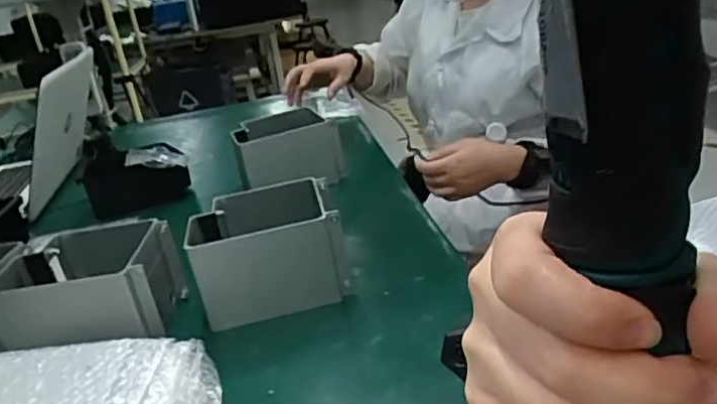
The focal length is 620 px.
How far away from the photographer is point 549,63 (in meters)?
0.156

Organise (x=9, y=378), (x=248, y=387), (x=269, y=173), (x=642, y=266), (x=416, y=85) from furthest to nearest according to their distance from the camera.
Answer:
(x=416, y=85) → (x=269, y=173) → (x=248, y=387) → (x=9, y=378) → (x=642, y=266)

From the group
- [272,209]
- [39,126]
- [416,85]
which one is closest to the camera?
[272,209]

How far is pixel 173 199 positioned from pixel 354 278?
1.639ft

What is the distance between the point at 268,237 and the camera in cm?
62.6

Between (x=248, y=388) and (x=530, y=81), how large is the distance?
63.9 cm

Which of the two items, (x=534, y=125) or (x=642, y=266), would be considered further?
(x=534, y=125)

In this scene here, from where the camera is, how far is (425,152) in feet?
3.967

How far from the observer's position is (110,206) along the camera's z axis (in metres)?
1.032

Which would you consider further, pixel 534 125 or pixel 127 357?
pixel 534 125

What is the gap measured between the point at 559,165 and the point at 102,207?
3.242 feet

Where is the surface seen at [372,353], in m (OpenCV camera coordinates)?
(0.013, 0.142, 0.581)

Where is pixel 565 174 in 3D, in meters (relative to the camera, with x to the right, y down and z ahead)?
(0.055, -0.007, 0.163)

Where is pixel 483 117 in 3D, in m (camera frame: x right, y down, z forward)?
(0.201, -0.135, 0.988)

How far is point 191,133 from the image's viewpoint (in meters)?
1.395

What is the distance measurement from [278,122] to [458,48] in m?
0.326

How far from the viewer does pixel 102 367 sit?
1.640 ft

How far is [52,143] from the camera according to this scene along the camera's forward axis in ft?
4.381

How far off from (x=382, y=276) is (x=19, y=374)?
361mm

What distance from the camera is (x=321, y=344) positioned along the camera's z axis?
0.610 meters

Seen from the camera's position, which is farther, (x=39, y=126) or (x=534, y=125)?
(x=39, y=126)

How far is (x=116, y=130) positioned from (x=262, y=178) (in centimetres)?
68.1

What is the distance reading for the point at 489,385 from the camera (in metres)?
0.193
